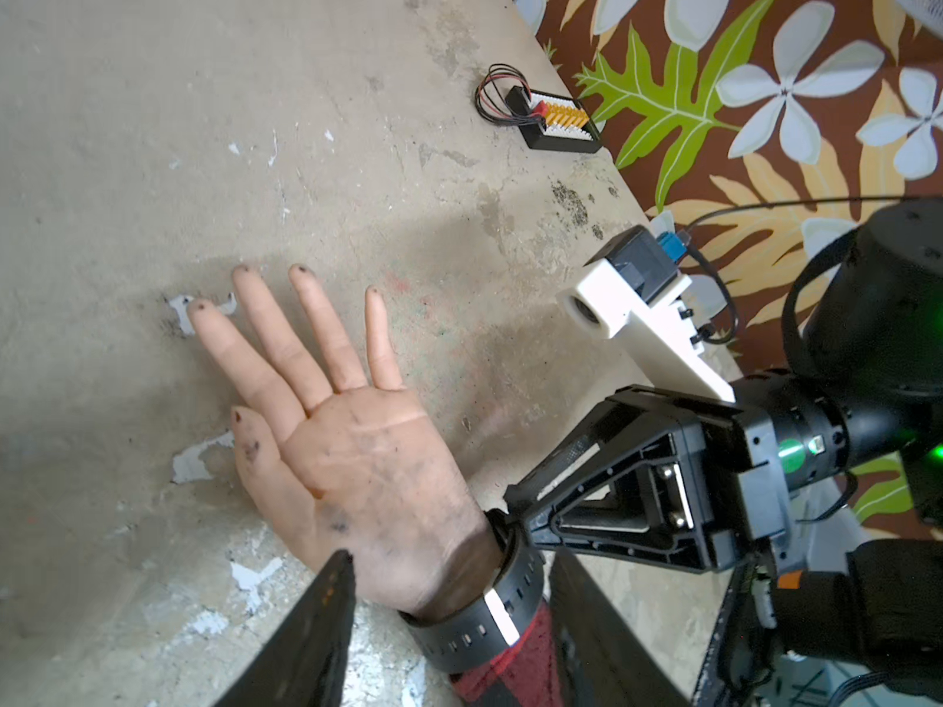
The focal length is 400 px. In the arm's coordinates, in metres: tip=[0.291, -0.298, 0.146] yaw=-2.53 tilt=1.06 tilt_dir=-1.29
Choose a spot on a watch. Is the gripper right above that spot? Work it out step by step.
Watch: at (479, 631)
Where the gripper would land: (323, 574)
Offset right in the picture ≈ 0.049 m
Offset up in the picture ≈ -0.020 m
Picture right, in the arm's axes = (cos(yaw), sin(yaw)) = (cos(-2.53), sin(-2.53)) = (-0.819, -0.574)
Picture up, in the arm's axes = (-sin(yaw), cos(yaw)) = (0.574, -0.819)
Move = offset right × picture right + offset up × picture up = 0.049 × (-0.819, -0.574) + (-0.020) × (0.574, -0.819) = (-0.052, -0.012) m
Target = tip + move = (0.291, -0.298) + (-0.052, -0.012) = (0.239, -0.310) m
Length of the move = √((-0.052)² + (-0.012)²) = 0.053 m
Lined up (within 0.02 m)? 0.053 ≥ 0.02, so no
